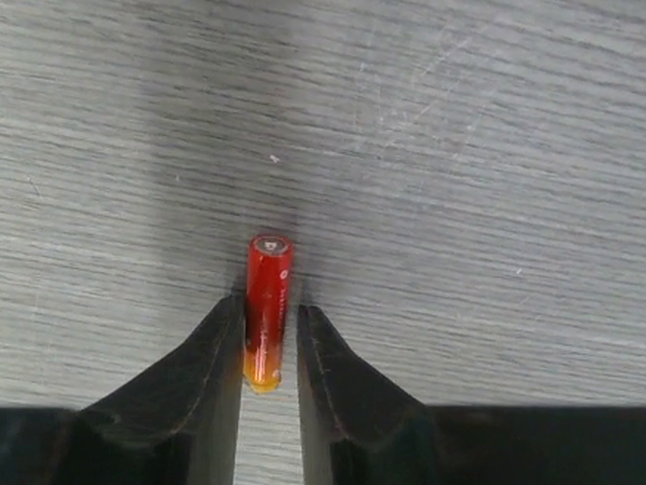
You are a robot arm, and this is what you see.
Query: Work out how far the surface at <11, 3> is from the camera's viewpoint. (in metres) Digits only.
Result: 0.108
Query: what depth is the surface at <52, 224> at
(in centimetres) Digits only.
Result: 13.3
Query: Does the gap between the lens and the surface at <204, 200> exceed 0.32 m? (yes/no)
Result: no
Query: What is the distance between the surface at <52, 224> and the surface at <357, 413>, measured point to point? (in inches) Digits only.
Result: 3.6
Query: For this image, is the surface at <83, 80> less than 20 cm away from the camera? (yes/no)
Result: yes
